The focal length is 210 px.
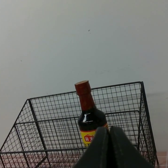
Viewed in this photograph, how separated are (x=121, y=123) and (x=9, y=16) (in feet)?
1.600

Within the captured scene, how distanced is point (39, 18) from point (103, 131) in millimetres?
610

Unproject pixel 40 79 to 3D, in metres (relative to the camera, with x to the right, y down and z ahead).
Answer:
(-0.146, -0.015, 0.725)

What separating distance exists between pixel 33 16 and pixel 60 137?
0.412 metres

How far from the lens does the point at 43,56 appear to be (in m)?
0.692

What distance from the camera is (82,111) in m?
0.449

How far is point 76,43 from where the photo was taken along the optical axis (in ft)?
2.089

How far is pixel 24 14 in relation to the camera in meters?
0.671

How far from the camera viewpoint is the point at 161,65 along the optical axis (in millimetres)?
564

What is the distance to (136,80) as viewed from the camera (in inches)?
23.72

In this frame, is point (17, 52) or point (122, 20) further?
point (17, 52)

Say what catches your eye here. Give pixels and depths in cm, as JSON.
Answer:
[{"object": "rack", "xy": [126, 109], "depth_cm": 64.1}]

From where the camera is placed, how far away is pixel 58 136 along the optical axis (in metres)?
0.759

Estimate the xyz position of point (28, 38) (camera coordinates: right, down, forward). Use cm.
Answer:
(-17.3, -14.4, 69.0)

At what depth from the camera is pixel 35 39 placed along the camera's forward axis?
0.683 metres

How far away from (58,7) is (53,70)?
0.636 feet

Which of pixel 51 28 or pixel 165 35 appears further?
pixel 51 28
